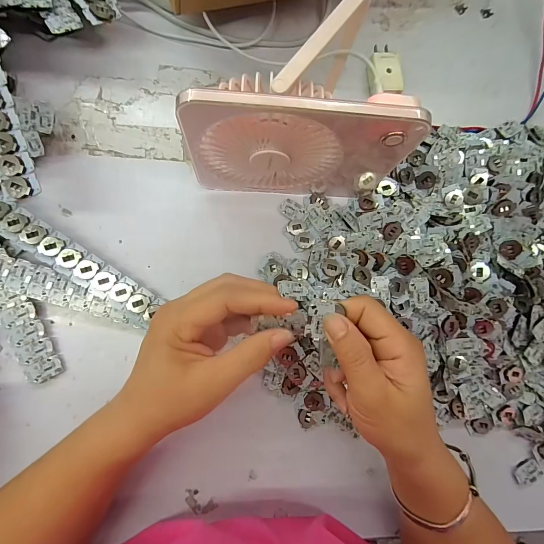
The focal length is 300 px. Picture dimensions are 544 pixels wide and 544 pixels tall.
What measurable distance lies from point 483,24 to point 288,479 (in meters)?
0.578

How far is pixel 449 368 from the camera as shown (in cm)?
30.0

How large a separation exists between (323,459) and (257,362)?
6.66 inches

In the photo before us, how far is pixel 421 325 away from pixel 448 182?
0.513ft

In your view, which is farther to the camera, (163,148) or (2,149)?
(163,148)

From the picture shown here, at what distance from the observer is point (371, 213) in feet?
1.015

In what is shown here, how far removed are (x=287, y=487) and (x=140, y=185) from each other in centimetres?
33.4

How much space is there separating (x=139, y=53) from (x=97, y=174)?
0.143 meters

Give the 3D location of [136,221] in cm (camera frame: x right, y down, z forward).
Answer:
(-13.8, -5.1, 30.7)

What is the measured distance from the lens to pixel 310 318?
206 mm

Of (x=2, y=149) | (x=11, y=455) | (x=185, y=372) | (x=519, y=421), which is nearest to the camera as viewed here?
(x=185, y=372)

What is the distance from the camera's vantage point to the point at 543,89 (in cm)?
36.3

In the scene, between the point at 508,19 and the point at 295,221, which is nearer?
the point at 295,221

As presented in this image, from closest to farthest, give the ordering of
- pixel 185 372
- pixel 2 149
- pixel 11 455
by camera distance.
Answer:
pixel 185 372
pixel 2 149
pixel 11 455

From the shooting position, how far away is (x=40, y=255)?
0.888 feet

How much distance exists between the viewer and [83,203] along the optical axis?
0.304 metres

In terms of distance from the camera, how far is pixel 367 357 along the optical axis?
0.191 metres

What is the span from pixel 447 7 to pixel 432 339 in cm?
41.1

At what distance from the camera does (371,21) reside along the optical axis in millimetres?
367

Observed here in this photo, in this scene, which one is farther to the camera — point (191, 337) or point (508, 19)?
point (508, 19)

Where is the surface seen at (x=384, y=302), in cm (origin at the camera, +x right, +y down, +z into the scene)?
(10.8, 2.9, 29.0)

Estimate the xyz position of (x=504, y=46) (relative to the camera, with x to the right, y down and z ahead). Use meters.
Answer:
(0.292, -0.283, 0.378)

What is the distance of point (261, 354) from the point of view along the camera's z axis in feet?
0.641
